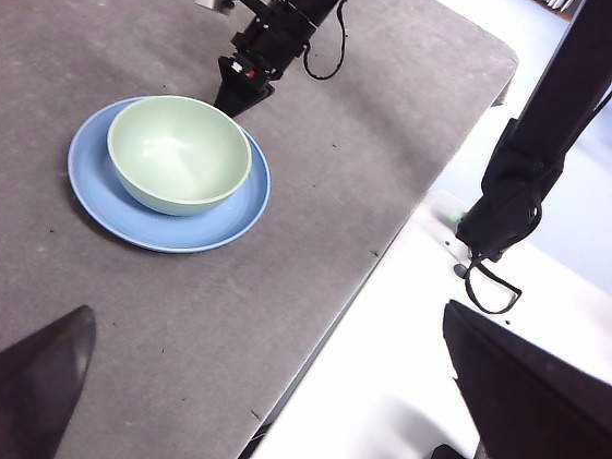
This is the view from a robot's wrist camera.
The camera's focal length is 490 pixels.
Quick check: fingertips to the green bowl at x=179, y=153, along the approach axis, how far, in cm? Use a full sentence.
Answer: For the fingertips to be even with the green bowl at x=179, y=153, the arm must advance 41.9 centimetres.
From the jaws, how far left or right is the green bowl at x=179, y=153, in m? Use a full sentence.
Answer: The lateral move that lines the hand up with the green bowl at x=179, y=153 is 0.101 metres left.
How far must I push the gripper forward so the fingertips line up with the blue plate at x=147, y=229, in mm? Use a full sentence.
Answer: Moving straight along its axis, the tool tip reaches the level of the blue plate at x=147, y=229 after 335 millimetres.
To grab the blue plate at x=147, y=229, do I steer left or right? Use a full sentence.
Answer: In this image, the blue plate at x=147, y=229 sits on the gripper's left.
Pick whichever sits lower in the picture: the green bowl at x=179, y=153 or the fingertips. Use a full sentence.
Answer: The fingertips are lower in the picture.
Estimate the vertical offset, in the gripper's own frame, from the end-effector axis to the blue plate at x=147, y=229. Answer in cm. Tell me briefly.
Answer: Move 12.6 centimetres down.
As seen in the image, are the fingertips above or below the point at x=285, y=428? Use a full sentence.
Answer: The fingertips appear above the point at x=285, y=428 in the image.
